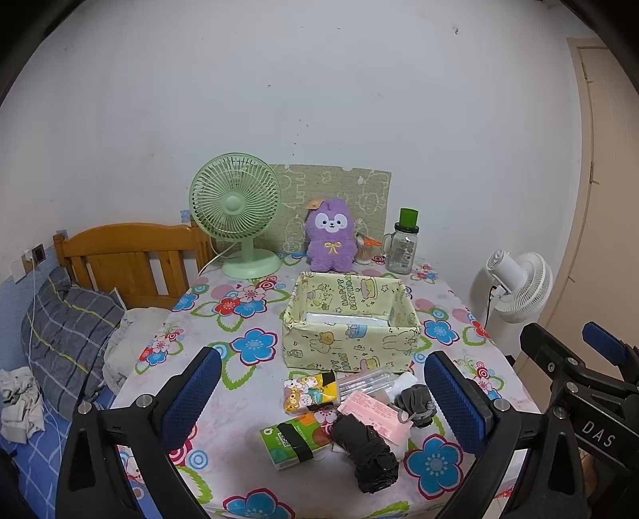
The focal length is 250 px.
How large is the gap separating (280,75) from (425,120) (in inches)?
18.29

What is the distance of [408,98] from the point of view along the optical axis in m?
0.574

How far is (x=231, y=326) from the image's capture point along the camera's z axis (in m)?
0.454

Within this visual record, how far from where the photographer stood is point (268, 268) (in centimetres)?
66.2

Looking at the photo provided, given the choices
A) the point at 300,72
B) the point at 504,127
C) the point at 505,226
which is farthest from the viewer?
the point at 505,226

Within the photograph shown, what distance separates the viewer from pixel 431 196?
72.8 cm

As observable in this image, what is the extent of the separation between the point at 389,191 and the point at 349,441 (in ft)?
2.283

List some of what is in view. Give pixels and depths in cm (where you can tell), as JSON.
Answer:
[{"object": "pink pack", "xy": [378, 411], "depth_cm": 27.0}, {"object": "pale yellow fabric storage box", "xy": [352, 339], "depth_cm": 32.8}, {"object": "green desk fan", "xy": [238, 216], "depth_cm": 51.2}, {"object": "clear pen pouch", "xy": [368, 379]}, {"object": "grey pouch", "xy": [415, 401], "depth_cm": 27.3}, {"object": "green tissue pack", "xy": [290, 439], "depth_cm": 24.0}]

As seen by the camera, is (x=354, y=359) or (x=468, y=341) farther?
(x=468, y=341)

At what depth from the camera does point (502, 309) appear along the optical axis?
28.20 inches

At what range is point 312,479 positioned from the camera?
8.39 inches

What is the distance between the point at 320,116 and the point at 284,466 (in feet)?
2.591

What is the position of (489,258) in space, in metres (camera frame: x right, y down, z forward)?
(0.620, -0.075, 0.754)

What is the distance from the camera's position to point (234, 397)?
1.023ft

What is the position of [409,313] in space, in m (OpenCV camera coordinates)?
(0.137, 0.055, 0.368)

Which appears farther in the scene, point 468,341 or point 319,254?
point 319,254

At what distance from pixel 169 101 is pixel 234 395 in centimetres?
85.8

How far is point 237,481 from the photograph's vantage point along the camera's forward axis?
0.199m
